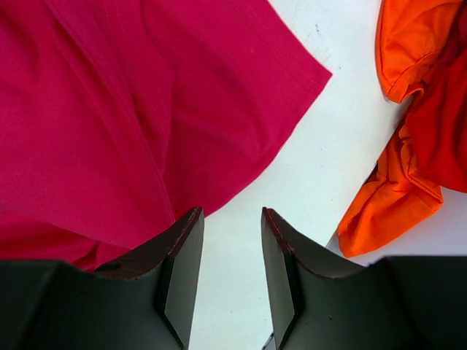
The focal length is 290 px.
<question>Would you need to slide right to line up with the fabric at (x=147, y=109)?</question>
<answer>no</answer>
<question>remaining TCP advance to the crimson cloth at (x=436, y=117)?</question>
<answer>approx. 155 millimeters</answer>
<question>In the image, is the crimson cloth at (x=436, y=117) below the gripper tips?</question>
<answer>no</answer>
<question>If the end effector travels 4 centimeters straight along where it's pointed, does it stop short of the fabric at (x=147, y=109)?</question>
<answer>yes</answer>
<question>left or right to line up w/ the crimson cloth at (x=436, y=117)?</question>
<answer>right</answer>
